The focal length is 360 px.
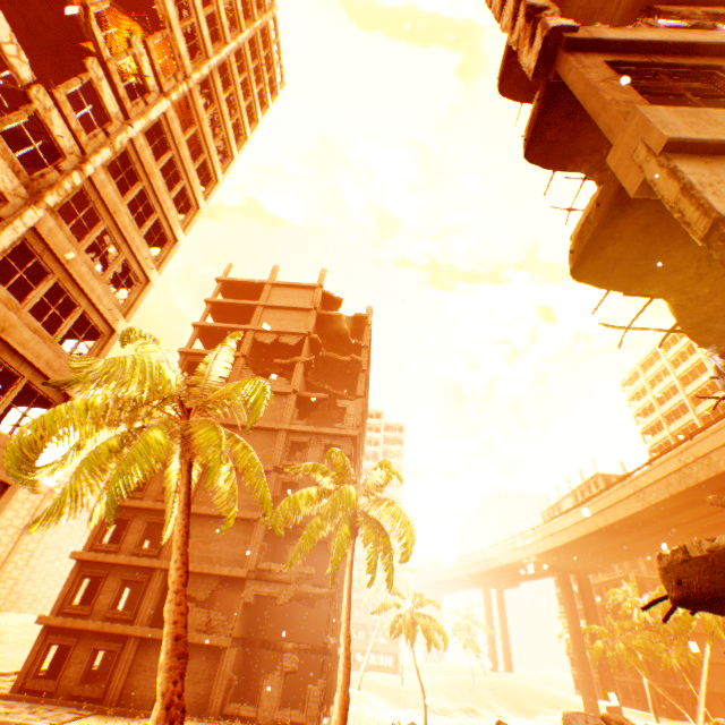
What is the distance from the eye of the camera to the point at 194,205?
19.2m

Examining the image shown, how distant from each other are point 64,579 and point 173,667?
96.7 metres

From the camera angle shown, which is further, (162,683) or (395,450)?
(395,450)

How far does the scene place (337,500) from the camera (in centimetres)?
1362

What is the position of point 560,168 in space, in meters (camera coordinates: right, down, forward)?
(3.17, -3.12, 5.82)

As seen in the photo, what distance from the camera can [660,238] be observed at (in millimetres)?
3576

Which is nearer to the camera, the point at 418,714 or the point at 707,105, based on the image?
the point at 707,105

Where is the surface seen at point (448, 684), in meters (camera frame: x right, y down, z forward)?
(11.51, 43.37, 48.78)

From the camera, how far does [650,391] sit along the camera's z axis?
2137 inches

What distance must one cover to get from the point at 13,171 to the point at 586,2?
14231 millimetres

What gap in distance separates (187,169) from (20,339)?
11818 mm

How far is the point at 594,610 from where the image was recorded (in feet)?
164

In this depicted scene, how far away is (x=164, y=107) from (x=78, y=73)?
3414 mm

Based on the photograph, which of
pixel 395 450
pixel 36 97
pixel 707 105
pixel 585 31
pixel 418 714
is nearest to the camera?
pixel 585 31

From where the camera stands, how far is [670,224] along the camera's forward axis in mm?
3486

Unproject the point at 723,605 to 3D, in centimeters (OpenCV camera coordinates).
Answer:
(250, 168, 251)

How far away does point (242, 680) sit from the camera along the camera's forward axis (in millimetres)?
21203

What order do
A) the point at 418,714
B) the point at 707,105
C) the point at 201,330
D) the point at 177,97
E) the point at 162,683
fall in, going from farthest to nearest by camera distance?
the point at 418,714, the point at 201,330, the point at 177,97, the point at 162,683, the point at 707,105

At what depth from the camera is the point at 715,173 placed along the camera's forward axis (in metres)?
2.54

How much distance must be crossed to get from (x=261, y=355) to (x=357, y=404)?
1051 centimetres

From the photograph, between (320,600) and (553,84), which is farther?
(320,600)

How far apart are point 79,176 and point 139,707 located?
23.4 m

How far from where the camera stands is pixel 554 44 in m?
4.71
